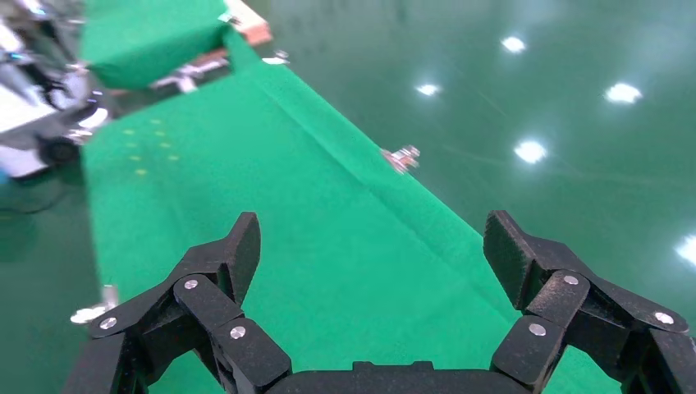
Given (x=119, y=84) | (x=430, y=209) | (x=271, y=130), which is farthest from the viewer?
(x=119, y=84)

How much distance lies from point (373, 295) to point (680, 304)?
1.348 feet

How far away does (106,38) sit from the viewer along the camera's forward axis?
1.30m

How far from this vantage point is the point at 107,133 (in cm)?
93.2

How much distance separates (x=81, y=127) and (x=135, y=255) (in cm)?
149.9

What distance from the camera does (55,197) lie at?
5.283 feet

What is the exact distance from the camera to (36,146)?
5.489 ft

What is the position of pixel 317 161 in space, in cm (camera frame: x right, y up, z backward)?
(-6.9, 8.3, -74.7)

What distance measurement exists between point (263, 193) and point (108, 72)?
3.099ft

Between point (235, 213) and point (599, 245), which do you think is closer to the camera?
point (599, 245)

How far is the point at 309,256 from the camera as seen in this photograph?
607mm

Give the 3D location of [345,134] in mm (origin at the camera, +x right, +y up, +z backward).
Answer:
(-12, 147, -788)

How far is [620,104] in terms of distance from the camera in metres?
0.73

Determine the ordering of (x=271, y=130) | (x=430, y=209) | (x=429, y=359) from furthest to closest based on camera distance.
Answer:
(x=271, y=130) → (x=430, y=209) → (x=429, y=359)

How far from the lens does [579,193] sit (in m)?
0.61

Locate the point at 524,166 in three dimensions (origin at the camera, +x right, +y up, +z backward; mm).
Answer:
(326, 65, -666)

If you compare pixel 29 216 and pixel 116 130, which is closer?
pixel 116 130

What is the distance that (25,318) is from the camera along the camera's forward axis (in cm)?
122.8

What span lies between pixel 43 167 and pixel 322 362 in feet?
6.39

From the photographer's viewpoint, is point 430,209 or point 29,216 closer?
point 430,209

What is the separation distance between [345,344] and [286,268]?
6.42 inches

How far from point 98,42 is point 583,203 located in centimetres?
160.5

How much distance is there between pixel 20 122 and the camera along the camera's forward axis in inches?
62.54
